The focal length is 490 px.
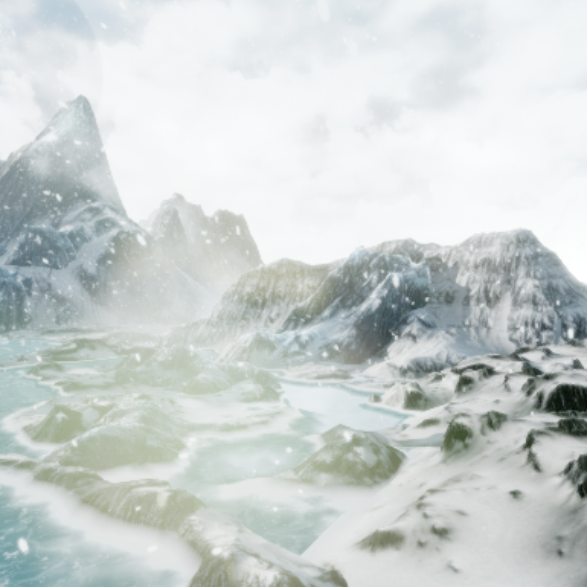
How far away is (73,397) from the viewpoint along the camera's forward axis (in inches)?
451

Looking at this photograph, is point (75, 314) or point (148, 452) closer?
point (148, 452)

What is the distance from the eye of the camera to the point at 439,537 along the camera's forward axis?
4.50 m

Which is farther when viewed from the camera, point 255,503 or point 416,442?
point 416,442

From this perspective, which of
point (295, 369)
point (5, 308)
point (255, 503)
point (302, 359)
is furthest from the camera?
point (5, 308)

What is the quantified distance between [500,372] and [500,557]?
799cm

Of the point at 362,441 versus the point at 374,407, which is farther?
the point at 374,407

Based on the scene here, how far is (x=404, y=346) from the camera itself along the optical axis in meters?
19.5

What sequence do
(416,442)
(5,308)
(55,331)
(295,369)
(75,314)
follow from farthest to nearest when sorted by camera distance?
(75,314)
(5,308)
(55,331)
(295,369)
(416,442)

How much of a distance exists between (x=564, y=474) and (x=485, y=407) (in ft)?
15.5

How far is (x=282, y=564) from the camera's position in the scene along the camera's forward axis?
4286mm

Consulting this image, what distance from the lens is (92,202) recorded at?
58.8 m

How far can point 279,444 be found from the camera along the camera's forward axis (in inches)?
361

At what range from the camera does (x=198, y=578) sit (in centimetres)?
409

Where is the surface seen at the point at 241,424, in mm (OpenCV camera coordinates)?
(-1061, 2598, 9526)

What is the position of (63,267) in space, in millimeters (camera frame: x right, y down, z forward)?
(-23124, -2576, 46170)

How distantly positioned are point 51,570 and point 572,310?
1927 cm

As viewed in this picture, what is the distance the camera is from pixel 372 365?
60.3ft

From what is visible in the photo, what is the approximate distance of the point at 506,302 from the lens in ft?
66.9

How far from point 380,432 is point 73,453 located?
5539 millimetres

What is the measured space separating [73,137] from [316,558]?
75.0 meters

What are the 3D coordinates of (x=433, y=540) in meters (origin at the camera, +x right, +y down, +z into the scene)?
(1.21, 2.19, 4.48)

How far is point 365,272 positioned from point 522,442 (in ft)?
60.0
